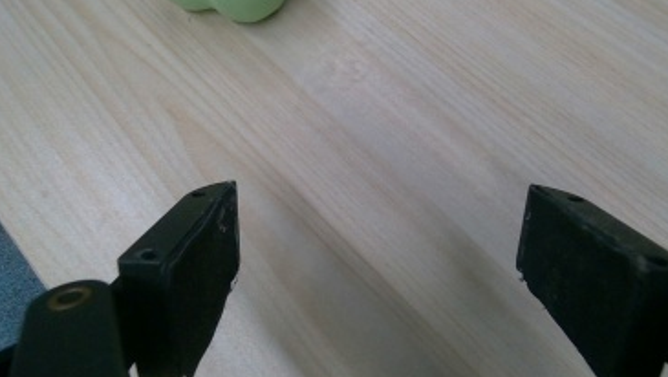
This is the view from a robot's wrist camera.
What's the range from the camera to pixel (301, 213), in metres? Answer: That's 0.131m.
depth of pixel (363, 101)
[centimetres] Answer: About 13.8cm from the camera.
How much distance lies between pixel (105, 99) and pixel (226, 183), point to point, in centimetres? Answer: Somewhere around 8.9cm.
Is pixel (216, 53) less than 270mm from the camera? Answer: Yes.
